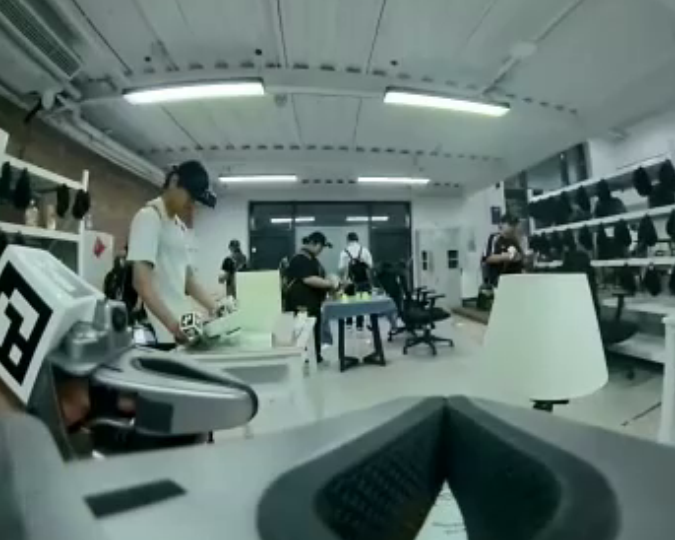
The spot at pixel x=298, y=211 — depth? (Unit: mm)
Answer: about 5001 mm
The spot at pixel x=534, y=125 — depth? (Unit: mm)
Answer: about 3036 mm
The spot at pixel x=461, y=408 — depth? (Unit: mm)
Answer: about 95 mm
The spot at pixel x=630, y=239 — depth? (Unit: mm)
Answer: about 1725 mm
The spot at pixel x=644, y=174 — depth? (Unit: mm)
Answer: about 1474 mm
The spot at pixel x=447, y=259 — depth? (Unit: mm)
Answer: about 4370 mm
